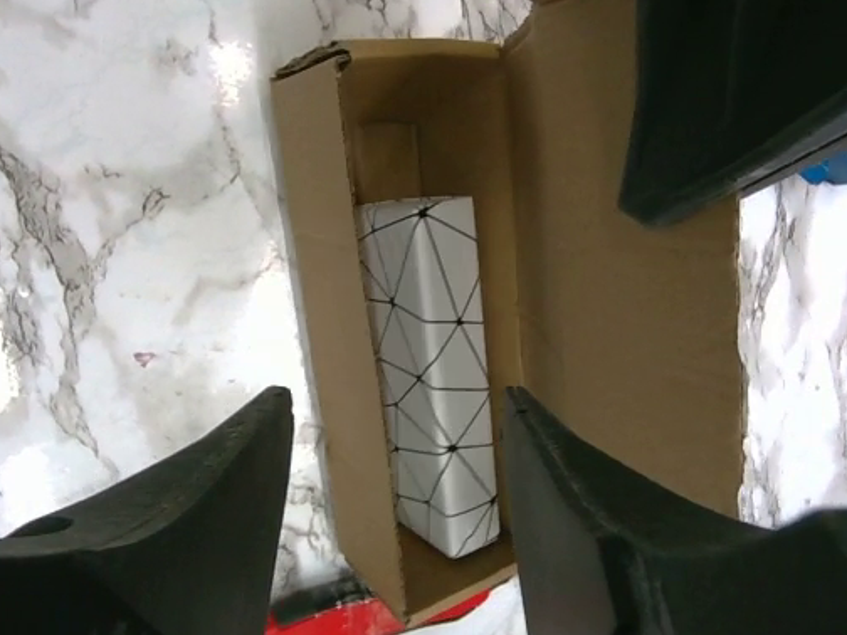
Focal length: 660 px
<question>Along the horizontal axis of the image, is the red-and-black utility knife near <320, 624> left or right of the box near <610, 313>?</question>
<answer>left</answer>
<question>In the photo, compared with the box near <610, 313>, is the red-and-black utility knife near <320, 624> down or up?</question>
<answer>down</answer>
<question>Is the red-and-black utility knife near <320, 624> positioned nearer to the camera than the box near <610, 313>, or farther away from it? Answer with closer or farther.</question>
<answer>farther</answer>
